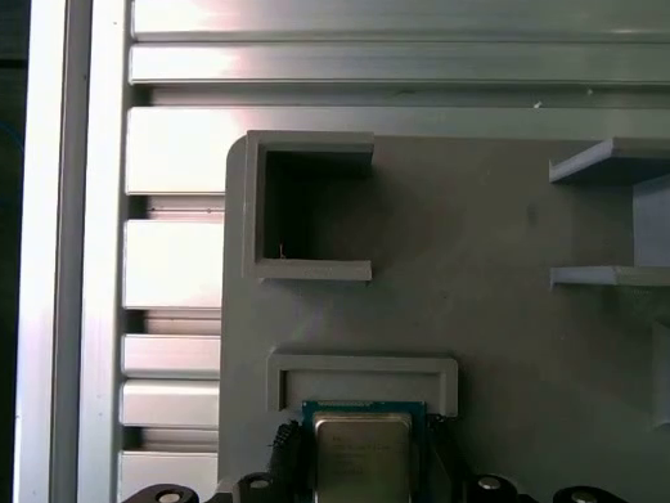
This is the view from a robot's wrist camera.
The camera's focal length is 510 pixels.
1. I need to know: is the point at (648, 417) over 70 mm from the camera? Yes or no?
yes
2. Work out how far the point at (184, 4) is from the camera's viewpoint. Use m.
0.180 m
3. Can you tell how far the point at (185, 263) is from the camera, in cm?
17.6 cm
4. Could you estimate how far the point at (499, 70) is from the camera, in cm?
17.6 cm
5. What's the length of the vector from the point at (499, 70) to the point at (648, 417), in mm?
126 mm
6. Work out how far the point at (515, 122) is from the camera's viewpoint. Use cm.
17.5 cm
